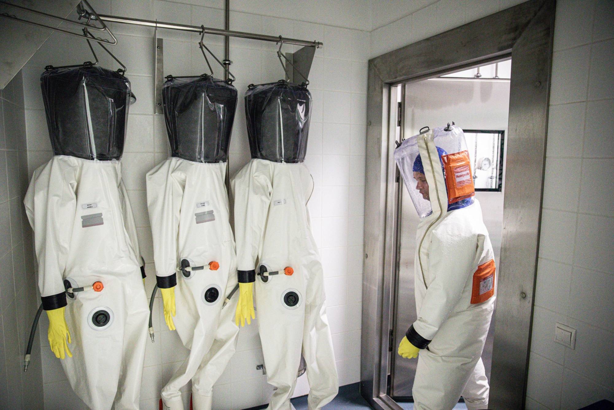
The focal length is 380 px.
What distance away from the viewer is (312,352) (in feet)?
7.03

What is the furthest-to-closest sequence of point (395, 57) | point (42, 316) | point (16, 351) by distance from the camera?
point (395, 57)
point (42, 316)
point (16, 351)

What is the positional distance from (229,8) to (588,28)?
1682 mm

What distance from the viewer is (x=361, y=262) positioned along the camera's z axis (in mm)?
2641

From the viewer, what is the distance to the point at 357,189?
101 inches

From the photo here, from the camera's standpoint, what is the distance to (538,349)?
5.02 ft

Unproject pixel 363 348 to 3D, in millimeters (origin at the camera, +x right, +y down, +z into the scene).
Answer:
(394, 991, 2648)

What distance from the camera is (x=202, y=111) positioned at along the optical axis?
179 cm

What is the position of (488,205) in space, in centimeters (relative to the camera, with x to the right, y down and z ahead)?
(129, 0, 271)

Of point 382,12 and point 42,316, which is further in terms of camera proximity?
point 382,12

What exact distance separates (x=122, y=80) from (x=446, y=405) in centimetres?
205

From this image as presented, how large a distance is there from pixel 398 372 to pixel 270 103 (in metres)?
2.02

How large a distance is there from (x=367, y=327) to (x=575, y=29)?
199cm

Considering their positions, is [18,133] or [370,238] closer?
[18,133]

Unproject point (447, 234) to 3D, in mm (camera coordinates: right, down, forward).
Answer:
(622, 133, 1695)

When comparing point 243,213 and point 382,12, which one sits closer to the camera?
point 243,213

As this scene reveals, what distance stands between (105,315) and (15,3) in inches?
46.8

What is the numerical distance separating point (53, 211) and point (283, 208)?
3.27 ft

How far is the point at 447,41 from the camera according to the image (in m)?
1.91

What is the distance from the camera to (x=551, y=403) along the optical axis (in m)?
1.49

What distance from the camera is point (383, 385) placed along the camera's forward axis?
2.60 meters

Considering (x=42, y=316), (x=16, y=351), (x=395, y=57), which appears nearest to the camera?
(x=16, y=351)

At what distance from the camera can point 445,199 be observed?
1.74m
